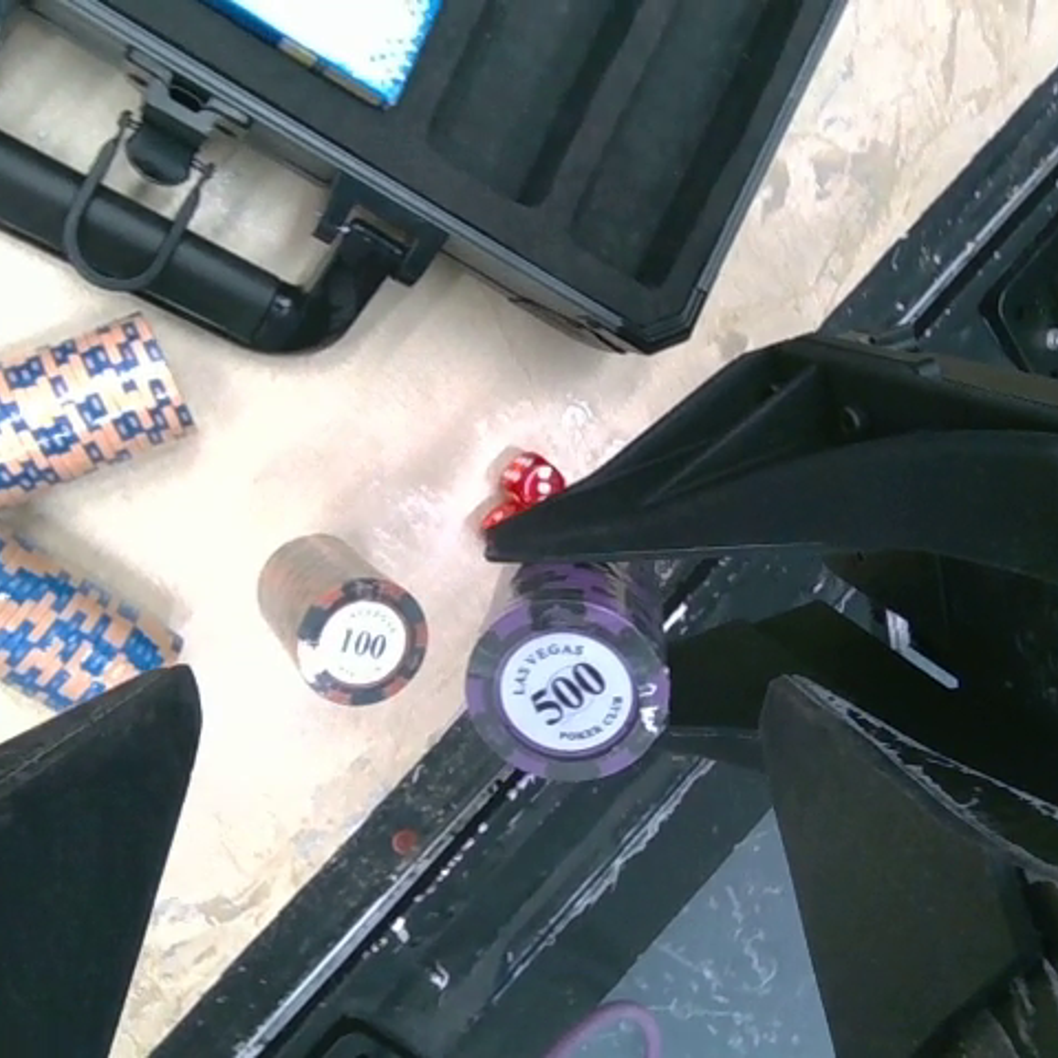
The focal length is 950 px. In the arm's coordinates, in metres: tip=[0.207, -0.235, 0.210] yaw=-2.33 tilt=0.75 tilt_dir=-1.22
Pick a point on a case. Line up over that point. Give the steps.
Case: at (569, 148)
Going straight down, the gripper lands at: (282, 504)
Error right in the picture ≈ 0.082 m
Error up in the picture ≈ 0.114 m
Picture right, in the arm's axes = (cos(yaw), sin(yaw)) = (cos(-2.33), sin(-2.33)) = (-0.688, -0.725)
Picture up, in the arm's axes = (-sin(yaw), cos(yaw)) = (0.725, -0.688)
Move = error right × picture right + error up × picture up = 0.082 × (-0.688, -0.725) + 0.114 × (0.725, -0.688) = (0.026, -0.138) m
Goal = tip + move = (0.207, -0.235) + (0.026, -0.138) = (0.233, -0.373) m
Distance to move = √(0.026² + (-0.138)²) = 0.140 m
Lined up before the move (within 0.02 m)? 0.140 ≥ 0.02, so no
